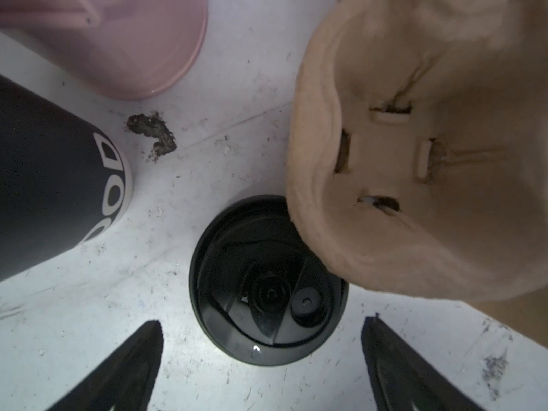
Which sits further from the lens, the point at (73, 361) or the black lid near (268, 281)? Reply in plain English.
The point at (73, 361).
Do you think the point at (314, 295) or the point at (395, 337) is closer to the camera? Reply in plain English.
The point at (395, 337), I think.
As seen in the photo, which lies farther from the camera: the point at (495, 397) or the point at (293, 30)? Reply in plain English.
I'd go with the point at (495, 397).
